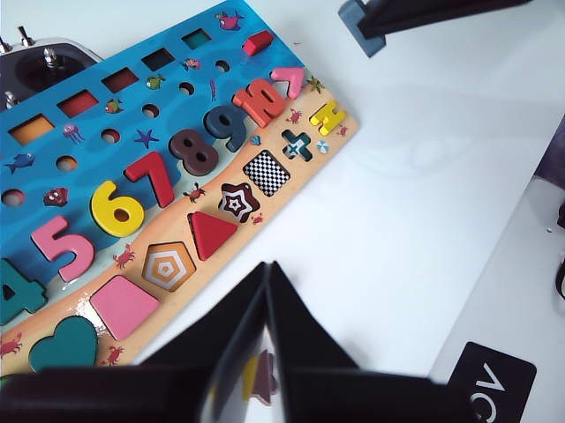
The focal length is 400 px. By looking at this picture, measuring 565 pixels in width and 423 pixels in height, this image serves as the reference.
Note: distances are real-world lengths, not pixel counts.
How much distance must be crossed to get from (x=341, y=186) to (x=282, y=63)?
0.135 m

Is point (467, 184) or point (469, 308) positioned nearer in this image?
point (469, 308)

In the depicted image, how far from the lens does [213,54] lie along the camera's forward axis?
0.374 m

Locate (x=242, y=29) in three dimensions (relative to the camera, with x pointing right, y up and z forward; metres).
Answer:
(-0.047, 0.181, 0.398)

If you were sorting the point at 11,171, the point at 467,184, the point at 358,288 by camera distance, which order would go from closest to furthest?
the point at 11,171, the point at 358,288, the point at 467,184

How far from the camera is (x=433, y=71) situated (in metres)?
0.518

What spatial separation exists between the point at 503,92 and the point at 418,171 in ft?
0.679

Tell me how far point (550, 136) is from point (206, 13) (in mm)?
416

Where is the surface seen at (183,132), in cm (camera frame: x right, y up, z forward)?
(-8.7, 6.6, 32.9)

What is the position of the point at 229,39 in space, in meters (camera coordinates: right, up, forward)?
(-0.058, 0.167, 0.387)

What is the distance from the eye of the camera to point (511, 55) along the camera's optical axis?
1.870 feet

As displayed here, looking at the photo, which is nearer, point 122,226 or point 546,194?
point 122,226

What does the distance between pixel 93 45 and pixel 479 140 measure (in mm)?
441

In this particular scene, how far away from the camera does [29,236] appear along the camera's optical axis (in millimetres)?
270

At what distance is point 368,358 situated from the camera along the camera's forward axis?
0.981 feet

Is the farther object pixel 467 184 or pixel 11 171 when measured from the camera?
pixel 467 184

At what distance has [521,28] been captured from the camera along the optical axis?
620mm

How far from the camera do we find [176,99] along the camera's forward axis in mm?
342

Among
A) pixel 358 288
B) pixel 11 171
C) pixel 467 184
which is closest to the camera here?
pixel 11 171

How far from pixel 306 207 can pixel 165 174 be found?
0.126m

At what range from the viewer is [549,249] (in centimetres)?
41.2

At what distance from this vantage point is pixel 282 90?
0.388 meters

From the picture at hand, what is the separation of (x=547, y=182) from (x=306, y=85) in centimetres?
29.6
